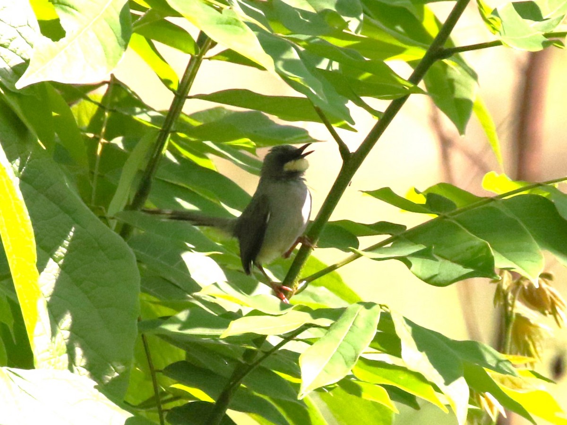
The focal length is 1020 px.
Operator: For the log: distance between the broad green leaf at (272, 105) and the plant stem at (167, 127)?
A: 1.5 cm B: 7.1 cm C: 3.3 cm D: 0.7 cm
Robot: B
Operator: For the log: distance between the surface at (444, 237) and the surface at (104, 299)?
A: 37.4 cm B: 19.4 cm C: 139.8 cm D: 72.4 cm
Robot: B
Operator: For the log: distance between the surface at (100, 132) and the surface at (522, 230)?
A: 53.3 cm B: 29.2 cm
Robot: B
